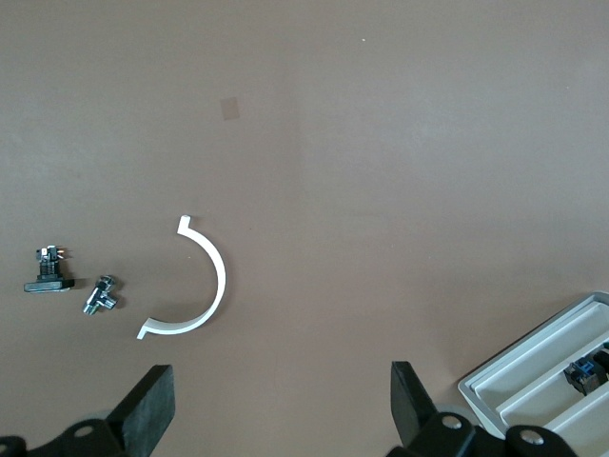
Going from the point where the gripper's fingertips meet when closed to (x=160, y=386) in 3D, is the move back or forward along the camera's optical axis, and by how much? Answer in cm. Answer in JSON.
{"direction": "back", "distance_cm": 2.7}

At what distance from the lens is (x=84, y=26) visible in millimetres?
496

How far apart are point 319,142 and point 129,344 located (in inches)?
16.42

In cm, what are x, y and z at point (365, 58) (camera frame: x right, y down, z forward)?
(8.4, -25.1, 52.9)

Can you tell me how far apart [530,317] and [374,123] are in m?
0.408

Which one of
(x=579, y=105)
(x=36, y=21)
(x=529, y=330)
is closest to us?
(x=36, y=21)

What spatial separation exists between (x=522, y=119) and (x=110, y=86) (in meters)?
0.605

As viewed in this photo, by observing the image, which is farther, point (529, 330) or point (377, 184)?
point (529, 330)

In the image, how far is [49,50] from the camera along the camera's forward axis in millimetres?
497

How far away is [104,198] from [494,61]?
606 mm

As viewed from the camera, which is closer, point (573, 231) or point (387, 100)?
point (387, 100)

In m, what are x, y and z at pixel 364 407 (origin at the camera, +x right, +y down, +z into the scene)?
(0.094, 0.287, 0.602)

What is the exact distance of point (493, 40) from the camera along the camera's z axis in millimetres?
539

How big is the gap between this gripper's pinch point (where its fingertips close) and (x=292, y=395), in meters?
0.469

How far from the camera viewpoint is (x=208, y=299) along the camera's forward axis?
0.558 meters

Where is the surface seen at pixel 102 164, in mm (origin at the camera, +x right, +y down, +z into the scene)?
(-292, -97, 521)

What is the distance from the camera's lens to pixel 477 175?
56.4 centimetres

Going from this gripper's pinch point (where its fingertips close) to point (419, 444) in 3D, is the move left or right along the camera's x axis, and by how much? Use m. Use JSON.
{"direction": "right", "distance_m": 0.039}

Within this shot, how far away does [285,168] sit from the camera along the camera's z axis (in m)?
0.541

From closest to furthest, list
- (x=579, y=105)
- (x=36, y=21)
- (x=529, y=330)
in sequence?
(x=36, y=21), (x=579, y=105), (x=529, y=330)

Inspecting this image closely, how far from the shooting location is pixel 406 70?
0.536 metres

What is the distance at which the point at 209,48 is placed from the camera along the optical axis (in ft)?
1.680

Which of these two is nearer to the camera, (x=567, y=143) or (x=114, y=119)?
(x=114, y=119)

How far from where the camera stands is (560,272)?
1.957 feet

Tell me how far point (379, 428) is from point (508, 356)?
0.242 m

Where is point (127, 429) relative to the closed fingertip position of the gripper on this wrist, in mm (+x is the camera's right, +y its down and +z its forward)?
(-46, -1, -50)

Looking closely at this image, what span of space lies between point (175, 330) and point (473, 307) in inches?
18.35
